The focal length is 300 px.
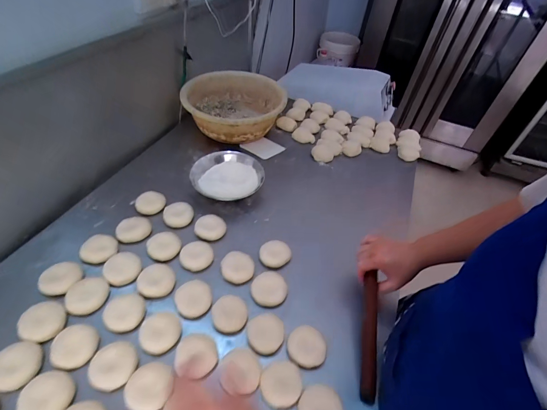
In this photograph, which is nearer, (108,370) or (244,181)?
(108,370)

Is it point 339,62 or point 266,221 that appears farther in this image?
point 339,62

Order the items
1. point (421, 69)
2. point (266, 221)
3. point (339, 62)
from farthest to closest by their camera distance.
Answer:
point (339, 62) > point (421, 69) > point (266, 221)

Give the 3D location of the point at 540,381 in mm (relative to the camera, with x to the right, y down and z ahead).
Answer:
(167, 111, 186)

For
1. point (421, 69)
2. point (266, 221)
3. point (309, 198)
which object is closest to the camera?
point (266, 221)

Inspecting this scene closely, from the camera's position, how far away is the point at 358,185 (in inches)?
38.22

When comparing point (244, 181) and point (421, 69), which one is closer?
point (244, 181)

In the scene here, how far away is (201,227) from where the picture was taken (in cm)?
68.5

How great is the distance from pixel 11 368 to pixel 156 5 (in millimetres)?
888

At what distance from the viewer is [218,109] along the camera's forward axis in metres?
1.070

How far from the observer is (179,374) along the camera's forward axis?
0.486m

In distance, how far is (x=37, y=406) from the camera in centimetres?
44.0

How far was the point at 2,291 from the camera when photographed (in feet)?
1.884

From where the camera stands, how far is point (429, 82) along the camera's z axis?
6.156 ft

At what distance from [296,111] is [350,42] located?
148.7cm

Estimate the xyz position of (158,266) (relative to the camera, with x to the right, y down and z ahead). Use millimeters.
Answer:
(-235, 126, 604)

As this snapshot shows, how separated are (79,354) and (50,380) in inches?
1.89

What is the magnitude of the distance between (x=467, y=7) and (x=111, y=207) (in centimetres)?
190.2

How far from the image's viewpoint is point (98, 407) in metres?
0.455

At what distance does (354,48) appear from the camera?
2251 millimetres

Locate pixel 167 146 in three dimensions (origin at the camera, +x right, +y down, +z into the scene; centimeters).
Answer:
(-32.5, -18.0, 91.2)

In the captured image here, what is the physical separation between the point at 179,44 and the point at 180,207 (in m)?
0.542

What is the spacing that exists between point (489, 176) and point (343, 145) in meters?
1.872
